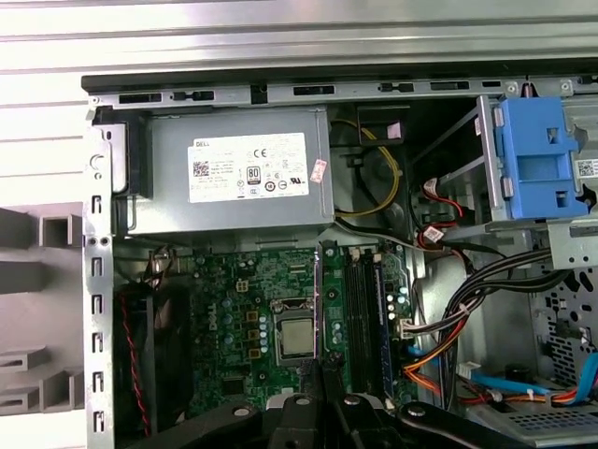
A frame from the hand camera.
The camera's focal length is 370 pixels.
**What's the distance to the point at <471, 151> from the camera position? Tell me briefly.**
About 280 millimeters from the camera.

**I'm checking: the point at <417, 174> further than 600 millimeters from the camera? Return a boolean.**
False

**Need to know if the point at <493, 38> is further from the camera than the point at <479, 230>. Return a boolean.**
True

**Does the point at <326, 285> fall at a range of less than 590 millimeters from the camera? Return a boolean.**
True

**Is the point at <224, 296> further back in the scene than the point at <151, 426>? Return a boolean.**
True

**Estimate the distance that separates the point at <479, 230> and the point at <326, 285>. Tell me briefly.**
Looks like 166 millimeters.

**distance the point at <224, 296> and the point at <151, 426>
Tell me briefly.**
Straight line: 160 millimeters.

